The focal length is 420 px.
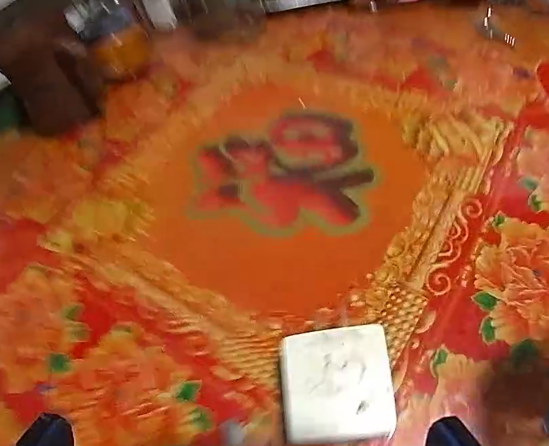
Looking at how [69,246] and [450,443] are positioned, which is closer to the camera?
[450,443]

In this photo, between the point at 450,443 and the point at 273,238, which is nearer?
the point at 450,443

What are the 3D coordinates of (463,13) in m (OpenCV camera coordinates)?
(0.232, -0.269, 0.433)

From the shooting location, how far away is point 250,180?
0.978 feet

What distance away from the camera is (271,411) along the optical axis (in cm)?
19.7

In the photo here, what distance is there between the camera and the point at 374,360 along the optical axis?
178 millimetres

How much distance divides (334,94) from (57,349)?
29.4 centimetres

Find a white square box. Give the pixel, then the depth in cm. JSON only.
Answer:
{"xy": [339, 385], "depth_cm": 17.5}

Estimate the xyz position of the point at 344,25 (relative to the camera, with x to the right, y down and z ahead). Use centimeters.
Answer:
(7.9, -22.5, 42.9)

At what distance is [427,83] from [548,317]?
0.23 m

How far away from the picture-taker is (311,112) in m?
0.34

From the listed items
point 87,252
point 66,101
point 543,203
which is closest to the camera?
point 543,203

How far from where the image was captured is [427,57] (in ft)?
1.22

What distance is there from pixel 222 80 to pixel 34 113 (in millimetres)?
199

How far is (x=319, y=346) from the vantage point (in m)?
0.19

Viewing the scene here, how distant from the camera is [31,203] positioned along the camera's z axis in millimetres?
333

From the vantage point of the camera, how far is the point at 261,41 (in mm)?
430

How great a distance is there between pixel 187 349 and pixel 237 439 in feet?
0.20
